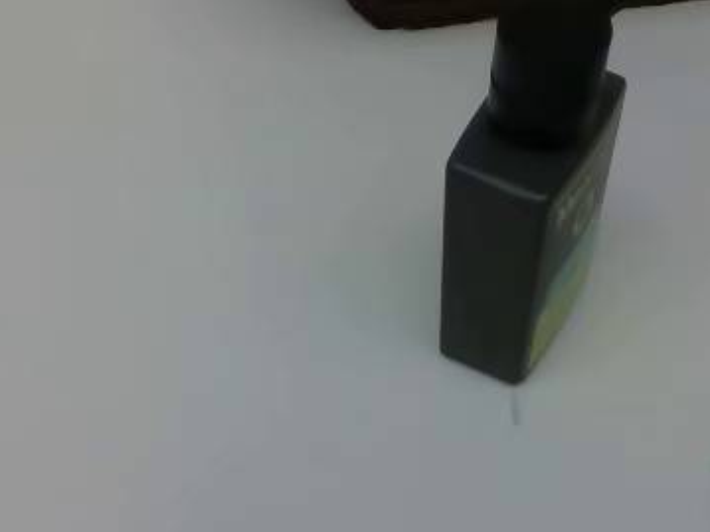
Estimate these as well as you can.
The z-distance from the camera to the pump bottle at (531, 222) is three hundred forty-five millimetres.
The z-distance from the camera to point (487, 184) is three hundred forty-three millimetres.
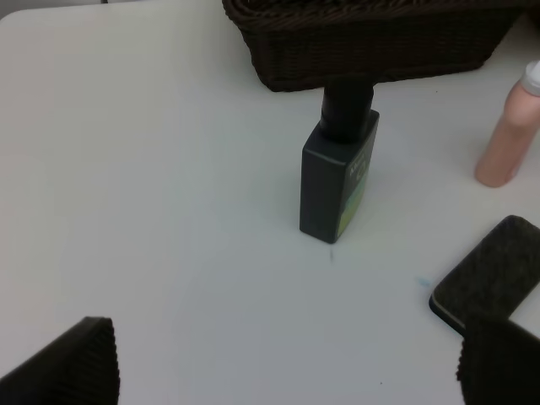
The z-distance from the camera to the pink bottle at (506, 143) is four hundred twenty millimetres.
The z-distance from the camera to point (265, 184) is four hundred sixty-six millimetres.
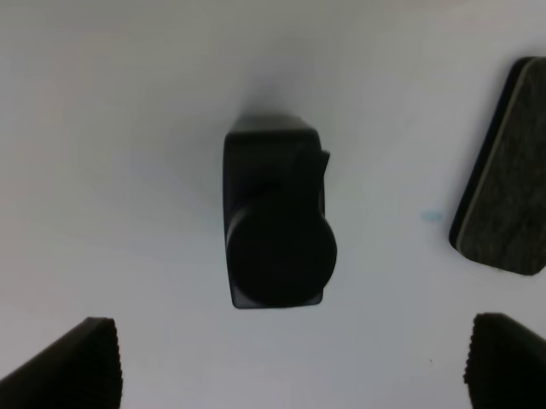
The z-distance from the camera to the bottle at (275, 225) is one hundred seventy-one millimetres.
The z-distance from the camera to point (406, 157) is two hundred ninety-eight millimetres.
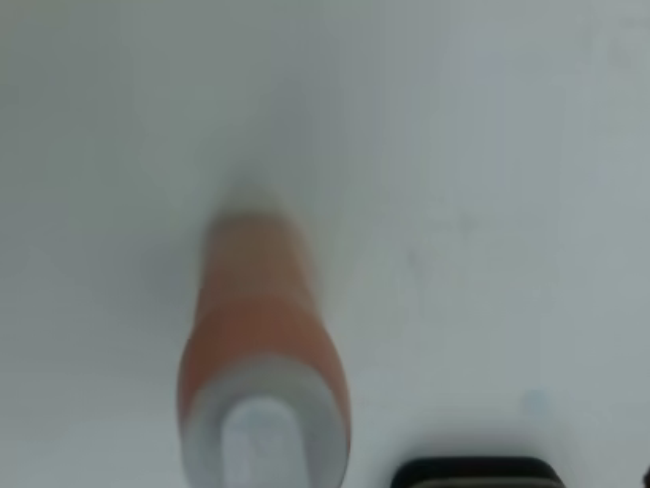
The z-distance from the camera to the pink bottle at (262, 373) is one hundred ninety millimetres.
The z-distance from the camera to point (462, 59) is two hundred eighty-one millimetres.
